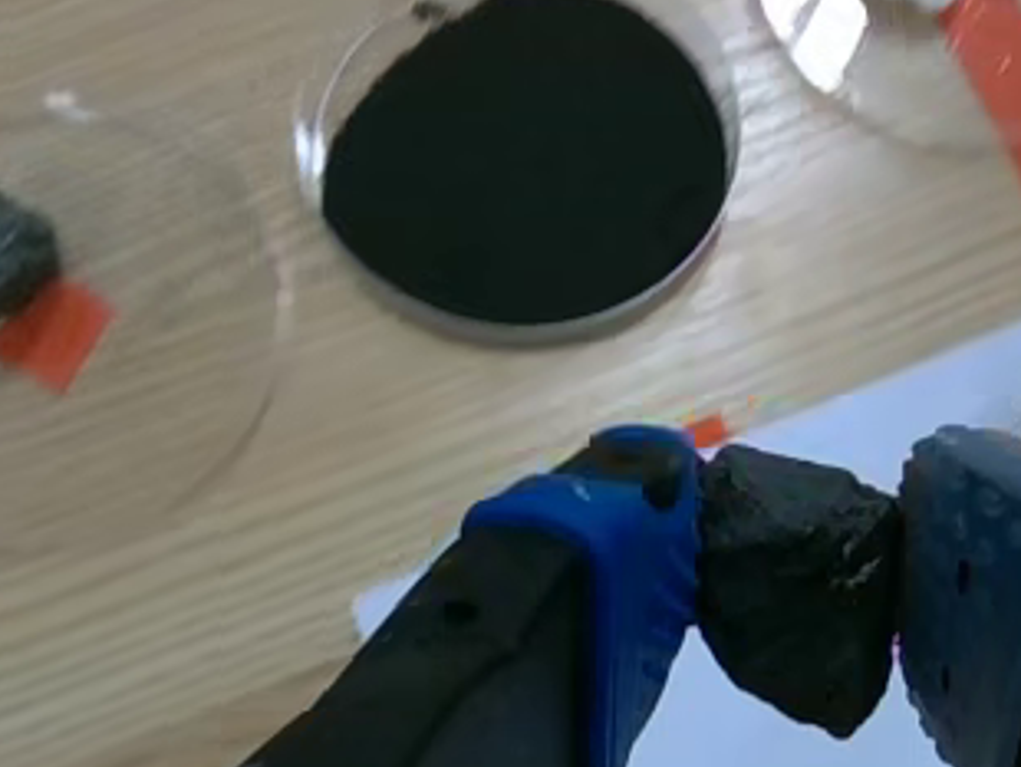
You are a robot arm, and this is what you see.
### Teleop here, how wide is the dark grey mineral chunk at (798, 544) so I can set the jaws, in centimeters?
2.2

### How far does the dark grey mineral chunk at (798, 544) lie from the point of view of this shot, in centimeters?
14.1

